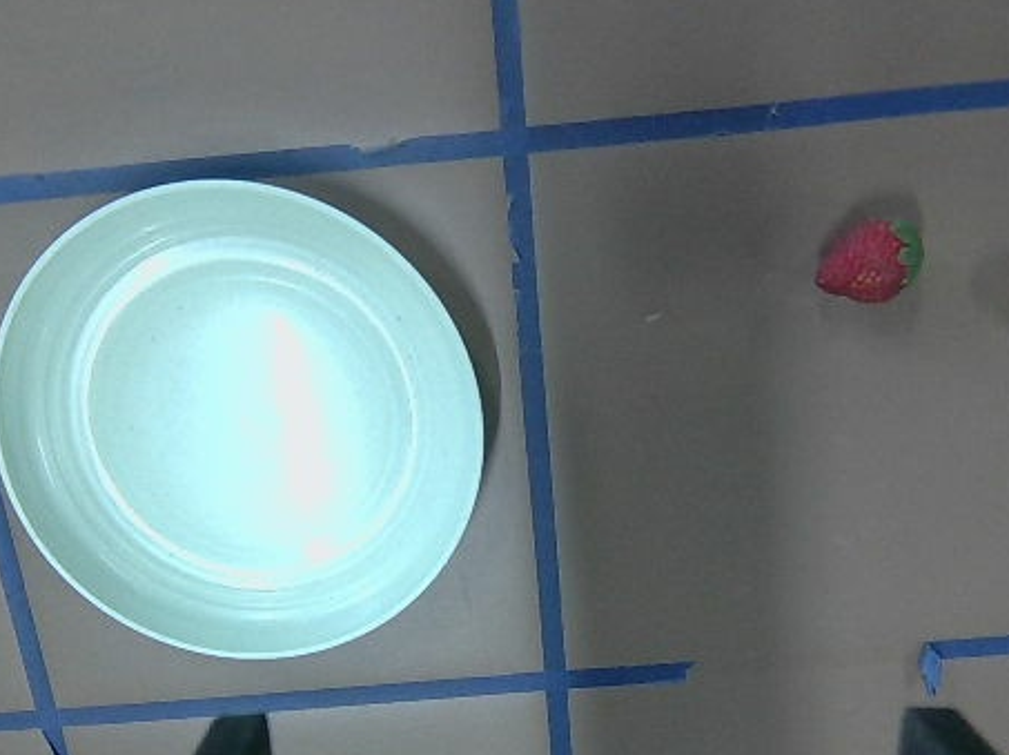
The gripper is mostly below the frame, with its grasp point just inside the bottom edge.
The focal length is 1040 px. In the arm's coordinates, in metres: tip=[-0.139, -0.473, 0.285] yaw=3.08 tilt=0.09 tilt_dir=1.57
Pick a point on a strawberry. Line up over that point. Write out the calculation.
Strawberry: at (869, 266)
Spot straight below the gripper: (546, 373)
Gap right in the picture ≈ 0.119 m
Gap up in the picture ≈ 0.045 m
Picture right, in the arm's axes = (cos(yaw), sin(yaw)) = (cos(3.08), sin(3.08)) = (-0.998, 0.062)
Picture up, in the arm's axes = (-sin(yaw), cos(yaw)) = (-0.062, -0.998)
Move = gap right * picture right + gap up * picture up = 0.119 * (-0.998, 0.062) + 0.045 * (-0.062, -0.998) = (-0.122, -0.038) m
New position = tip + move = (-0.139, -0.473) + (-0.122, -0.038) = (-0.261, -0.511) m
Distance to move = sqrt((-0.122)^2 + (-0.038)^2) = 0.128 m
Lined up to begin with (within 0.02 m)? 0.128 >= 0.02, so no
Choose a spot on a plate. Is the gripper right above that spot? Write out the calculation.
Plate: at (239, 426)
Spot straight below the gripper: (546, 373)
Gap right in the picture ≈ -0.128 m
Gap up in the picture ≈ -0.019 m
Picture right, in the arm's axes = (cos(yaw), sin(yaw)) = (cos(3.08), sin(3.08)) = (-0.998, 0.062)
Picture up, in the arm's axes = (-sin(yaw), cos(yaw)) = (-0.062, -0.998)
Move = gap right * picture right + gap up * picture up = -0.128 * (-0.998, 0.062) + (-0.019) * (-0.062, -0.998) = (0.129, 0.011) m
New position = tip + move = (-0.139, -0.473) + (0.129, 0.011) = (-0.010, -0.462) m
Distance to move = sqrt(0.129^2 + 0.011^2) = 0.129 m
Lined up (within 0.02 m)? 0.129 >= 0.02, so no
